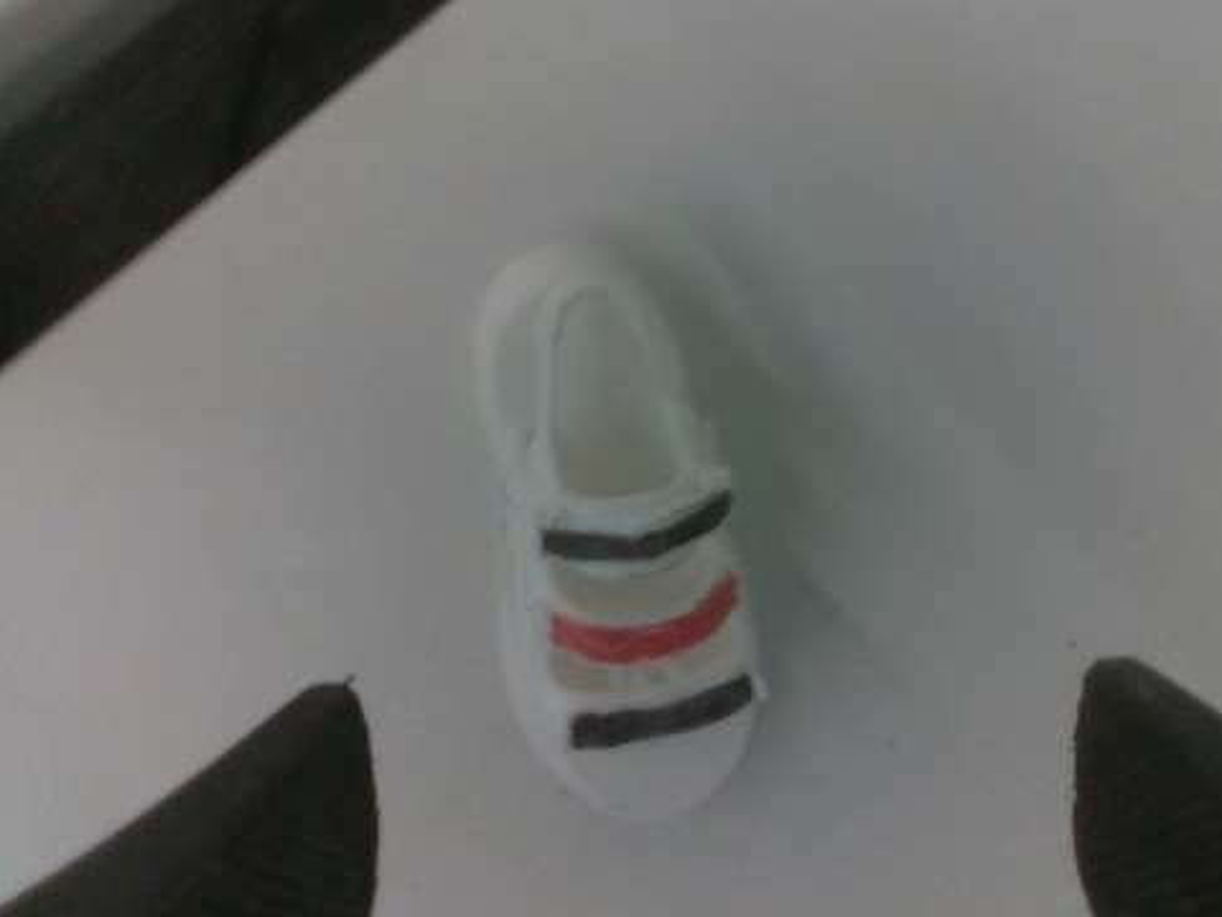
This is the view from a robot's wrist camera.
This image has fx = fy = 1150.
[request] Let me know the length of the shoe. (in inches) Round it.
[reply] roughly 5 in
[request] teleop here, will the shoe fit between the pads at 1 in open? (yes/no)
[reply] no
